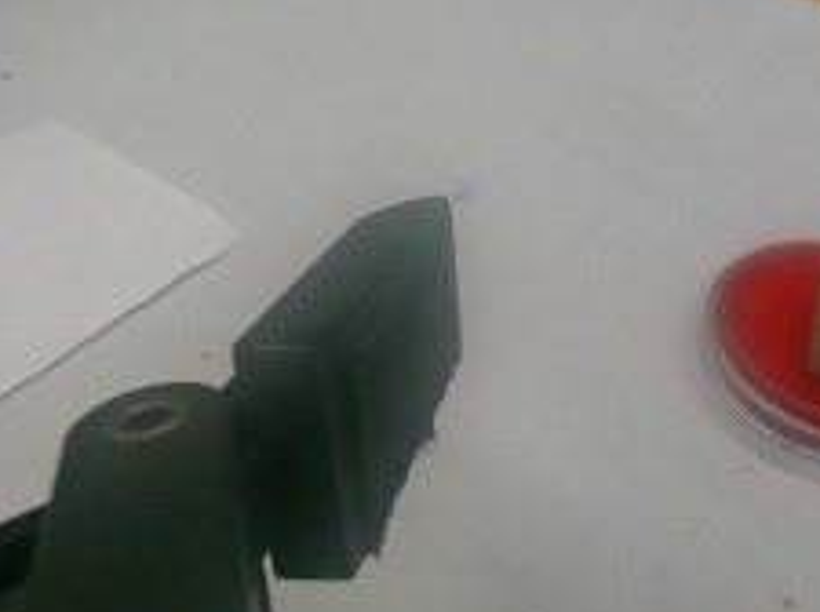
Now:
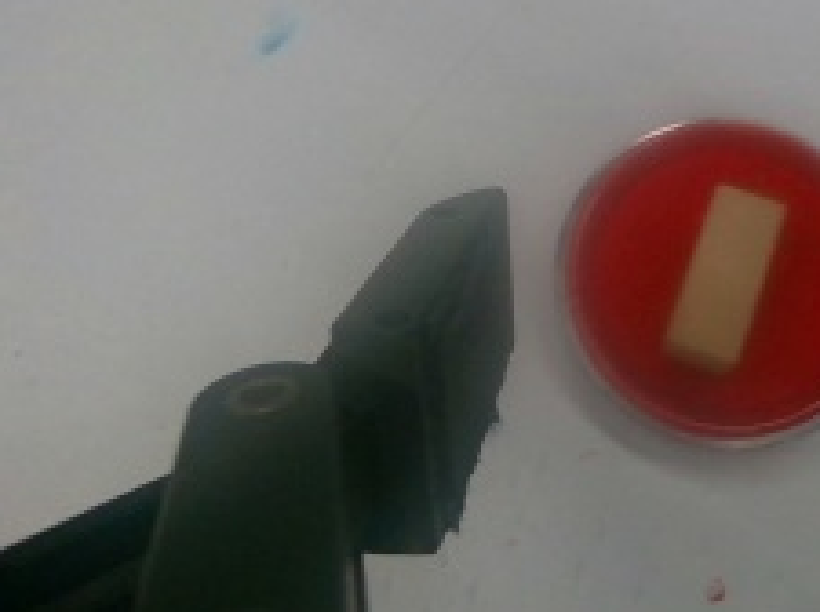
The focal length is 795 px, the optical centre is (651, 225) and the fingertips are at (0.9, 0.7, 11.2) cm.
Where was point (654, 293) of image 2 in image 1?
[794, 327]
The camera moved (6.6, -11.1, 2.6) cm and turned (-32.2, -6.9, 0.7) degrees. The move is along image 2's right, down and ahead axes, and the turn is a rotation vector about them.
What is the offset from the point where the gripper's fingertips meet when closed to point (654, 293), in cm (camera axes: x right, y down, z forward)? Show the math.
In image 1: (794, 327)
Lens distortion: small
Corrected for the turn = (794, 327) rotated by (32.2, 6.9, -0.7) degrees = (915, -152)
Disparity in y = -152 - 293 = -445 px
Pixels from centre = -152 - 225 = -377 px
Depth = (focal length * move down - pixels from centre * move ahead) / disparity = (795 * (-11.1) - (-377) * 2.6) / (-445) = (-8824.5 - (-980.2)) / (-445) = -7844.3 / (-445) = 17.6 cm
Right of the camera = (x - centre x) * depth / focal length = (654 - 651) * 17.6 / 795 = 0.1 cm
Down from the camera = (y - centre y) * depth / focal length = (293 - 225) * 17.6 / 795 = 1.5 cm
Offset = (right, down, depth) - fingertips = (0.1, 1.5, 17.6) - (0.9, 0.7, 11.2) = (-0.8, 0.8, 6.4) cm
Between the fingers? no
